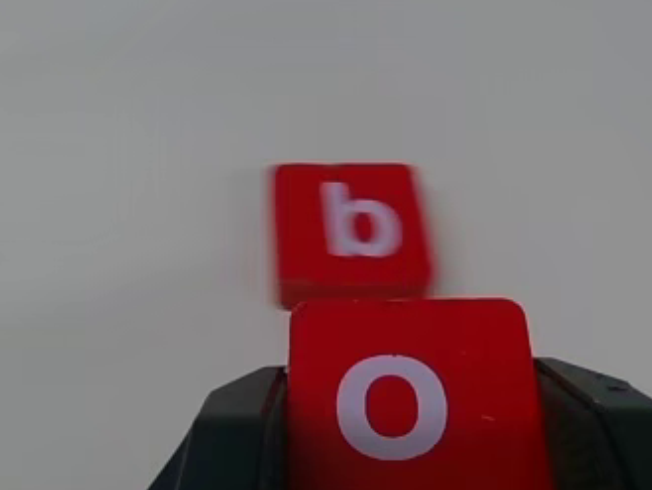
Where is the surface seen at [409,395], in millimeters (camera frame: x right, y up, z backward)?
(10, -18, -91)

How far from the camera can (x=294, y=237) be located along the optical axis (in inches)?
6.27

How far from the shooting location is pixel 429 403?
90 millimetres

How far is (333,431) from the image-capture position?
0.292ft

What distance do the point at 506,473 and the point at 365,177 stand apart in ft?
0.311

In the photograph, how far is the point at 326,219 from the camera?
163 mm

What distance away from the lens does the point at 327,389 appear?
0.300 ft

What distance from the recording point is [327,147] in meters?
0.195

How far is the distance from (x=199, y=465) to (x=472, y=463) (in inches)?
1.31

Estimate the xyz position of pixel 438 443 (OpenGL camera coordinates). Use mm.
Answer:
(13, -23, -88)

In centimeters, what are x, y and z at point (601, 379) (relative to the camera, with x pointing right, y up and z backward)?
(3.1, -1.5, -8.7)

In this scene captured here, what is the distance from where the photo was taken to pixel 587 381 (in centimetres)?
8.7

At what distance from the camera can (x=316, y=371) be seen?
0.093 meters

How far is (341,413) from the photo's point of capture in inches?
3.54
